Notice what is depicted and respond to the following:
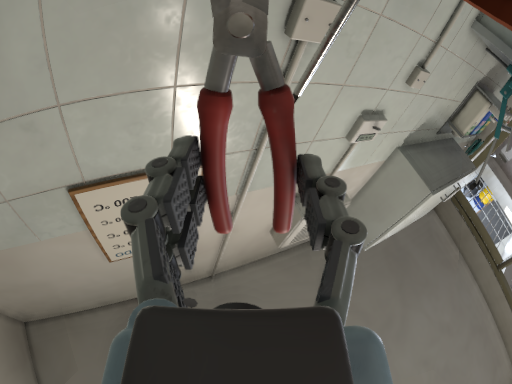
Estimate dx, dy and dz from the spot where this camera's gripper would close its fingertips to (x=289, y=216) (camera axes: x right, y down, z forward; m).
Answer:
(0.025, 0.025, 0.021)

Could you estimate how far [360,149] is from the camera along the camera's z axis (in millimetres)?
922

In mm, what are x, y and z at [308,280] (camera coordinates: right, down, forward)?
(337, 568, 1602)

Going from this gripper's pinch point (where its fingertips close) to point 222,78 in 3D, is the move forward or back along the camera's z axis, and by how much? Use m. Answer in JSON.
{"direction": "back", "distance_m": 0.035}

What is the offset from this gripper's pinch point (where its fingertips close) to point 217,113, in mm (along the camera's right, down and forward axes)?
(-14, -28, -27)

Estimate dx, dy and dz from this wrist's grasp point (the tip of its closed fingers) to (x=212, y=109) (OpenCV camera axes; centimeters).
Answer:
(-1.6, -2.9, -2.9)

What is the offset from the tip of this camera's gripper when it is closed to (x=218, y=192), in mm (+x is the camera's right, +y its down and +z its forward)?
(-18, 9, 8)

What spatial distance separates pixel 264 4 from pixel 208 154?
0.258 feet

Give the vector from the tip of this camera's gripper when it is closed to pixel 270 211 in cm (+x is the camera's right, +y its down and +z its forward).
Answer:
(6.1, 8.6, 88.9)

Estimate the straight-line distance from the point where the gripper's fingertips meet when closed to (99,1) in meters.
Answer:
0.317

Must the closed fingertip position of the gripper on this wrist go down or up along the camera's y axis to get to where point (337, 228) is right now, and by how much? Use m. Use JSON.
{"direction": "down", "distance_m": 0.023}

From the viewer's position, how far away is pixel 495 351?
151.1 centimetres

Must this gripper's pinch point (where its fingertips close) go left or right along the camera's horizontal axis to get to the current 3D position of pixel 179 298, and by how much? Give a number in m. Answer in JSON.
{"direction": "left", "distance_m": 0.025}

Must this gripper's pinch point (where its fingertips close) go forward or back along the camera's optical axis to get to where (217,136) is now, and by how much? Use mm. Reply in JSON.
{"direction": "back", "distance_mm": 18}

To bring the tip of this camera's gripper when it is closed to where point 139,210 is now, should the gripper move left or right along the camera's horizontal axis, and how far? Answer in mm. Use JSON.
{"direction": "left", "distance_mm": 38}

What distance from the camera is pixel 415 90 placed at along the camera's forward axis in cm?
73.3

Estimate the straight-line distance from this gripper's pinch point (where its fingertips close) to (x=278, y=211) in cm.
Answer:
3.3

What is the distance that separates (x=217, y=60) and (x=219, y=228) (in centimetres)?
10.8

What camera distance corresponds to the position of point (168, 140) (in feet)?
1.642
